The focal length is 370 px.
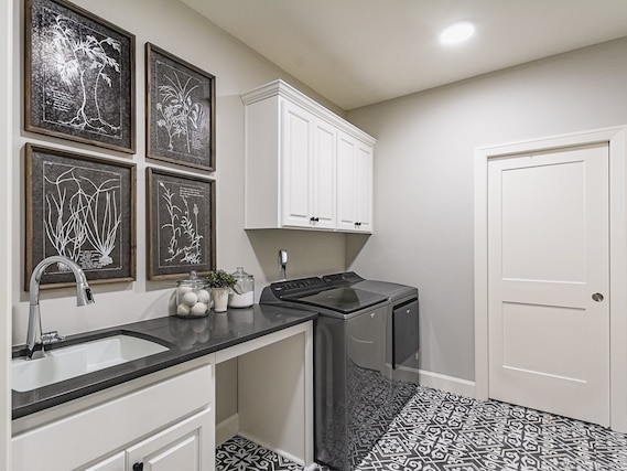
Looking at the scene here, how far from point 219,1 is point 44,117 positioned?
1178mm

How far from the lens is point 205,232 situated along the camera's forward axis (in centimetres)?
215

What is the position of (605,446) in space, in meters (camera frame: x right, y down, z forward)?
(1.78, 1.29, 2.31)

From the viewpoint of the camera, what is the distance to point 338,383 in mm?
1987

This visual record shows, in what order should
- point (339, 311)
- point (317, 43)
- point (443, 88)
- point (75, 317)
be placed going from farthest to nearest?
point (443, 88) → point (317, 43) → point (339, 311) → point (75, 317)

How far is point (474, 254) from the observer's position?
2.99 metres

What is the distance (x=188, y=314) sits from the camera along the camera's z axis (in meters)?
1.92

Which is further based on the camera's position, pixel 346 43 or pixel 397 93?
pixel 397 93

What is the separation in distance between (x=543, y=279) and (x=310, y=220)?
178 centimetres

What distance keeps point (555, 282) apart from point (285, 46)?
2562mm

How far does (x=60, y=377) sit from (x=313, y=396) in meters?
1.24

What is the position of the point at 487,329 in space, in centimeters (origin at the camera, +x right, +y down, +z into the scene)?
(138, 74, 296)

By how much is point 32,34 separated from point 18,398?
4.51ft

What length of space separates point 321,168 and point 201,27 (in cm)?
117

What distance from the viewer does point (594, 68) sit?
8.47ft

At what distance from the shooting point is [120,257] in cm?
174

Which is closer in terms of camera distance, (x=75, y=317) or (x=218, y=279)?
(x=75, y=317)

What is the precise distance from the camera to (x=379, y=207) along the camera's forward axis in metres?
3.48

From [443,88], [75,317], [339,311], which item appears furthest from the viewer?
[443,88]

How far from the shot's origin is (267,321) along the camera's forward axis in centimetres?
189

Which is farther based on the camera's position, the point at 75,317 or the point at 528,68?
the point at 528,68

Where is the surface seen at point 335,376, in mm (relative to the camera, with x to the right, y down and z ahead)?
(118, 768, 1999)

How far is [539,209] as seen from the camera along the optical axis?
277 cm
